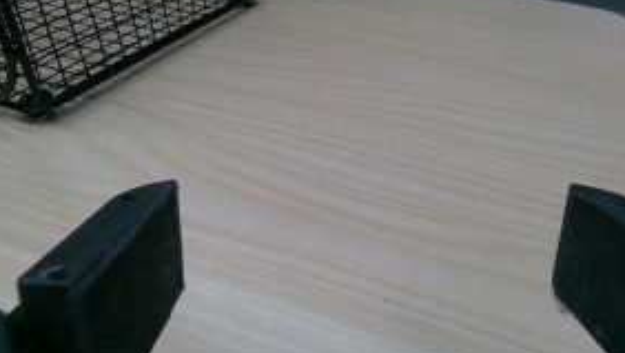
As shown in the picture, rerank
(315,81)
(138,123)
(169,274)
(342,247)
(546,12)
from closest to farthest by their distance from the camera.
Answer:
(169,274), (342,247), (138,123), (315,81), (546,12)

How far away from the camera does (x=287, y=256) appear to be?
172 mm

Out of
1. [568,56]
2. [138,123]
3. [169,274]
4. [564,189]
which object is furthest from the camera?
[568,56]

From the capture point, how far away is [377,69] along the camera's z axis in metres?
0.290

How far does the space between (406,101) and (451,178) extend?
6.7cm

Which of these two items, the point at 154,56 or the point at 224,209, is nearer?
the point at 224,209

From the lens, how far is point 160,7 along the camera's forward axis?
34.0cm

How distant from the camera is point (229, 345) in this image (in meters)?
0.143

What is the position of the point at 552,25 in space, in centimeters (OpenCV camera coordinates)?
(18.6, -11.7, 36.6)

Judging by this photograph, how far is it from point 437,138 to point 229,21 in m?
0.181

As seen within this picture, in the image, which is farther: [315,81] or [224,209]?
[315,81]

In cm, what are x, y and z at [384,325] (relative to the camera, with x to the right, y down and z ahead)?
(2.3, 4.7, 15.1)

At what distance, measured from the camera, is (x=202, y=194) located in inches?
7.64

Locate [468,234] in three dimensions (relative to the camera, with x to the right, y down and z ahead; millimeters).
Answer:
(60, 22, 185)

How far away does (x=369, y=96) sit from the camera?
26.4cm

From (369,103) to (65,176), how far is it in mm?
150

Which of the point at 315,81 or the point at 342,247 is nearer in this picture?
the point at 342,247

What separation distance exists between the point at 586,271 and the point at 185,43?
0.271 meters

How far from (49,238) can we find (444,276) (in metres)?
0.140

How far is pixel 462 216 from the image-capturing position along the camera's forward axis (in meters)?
0.192

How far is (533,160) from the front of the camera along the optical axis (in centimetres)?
22.5

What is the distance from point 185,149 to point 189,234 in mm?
53

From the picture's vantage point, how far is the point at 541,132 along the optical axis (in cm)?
24.5
